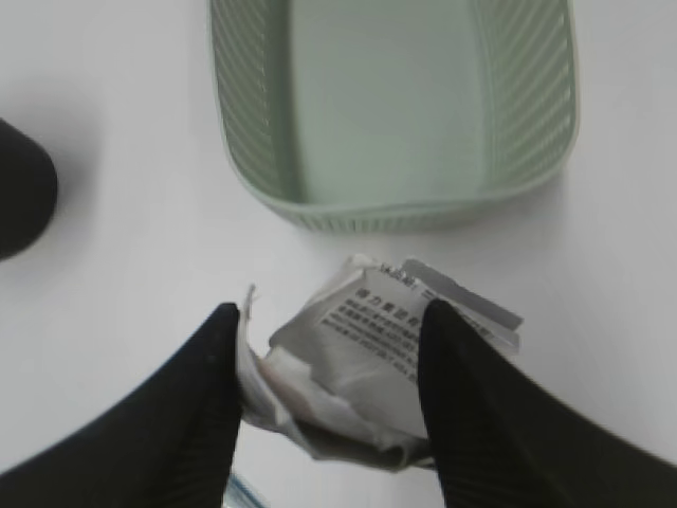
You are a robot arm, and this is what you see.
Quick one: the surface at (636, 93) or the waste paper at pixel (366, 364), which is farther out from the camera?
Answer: The surface at (636, 93).
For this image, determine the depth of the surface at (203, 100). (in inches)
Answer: Approximately 12.1 inches.
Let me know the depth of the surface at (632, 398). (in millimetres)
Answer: Approximately 269 millimetres.
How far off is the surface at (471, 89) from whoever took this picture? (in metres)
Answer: Approximately 0.303 metres.
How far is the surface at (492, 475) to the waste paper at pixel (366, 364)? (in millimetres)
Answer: Approximately 57 millimetres.
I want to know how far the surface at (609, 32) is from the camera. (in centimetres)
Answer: Approximately 30.8 centimetres.
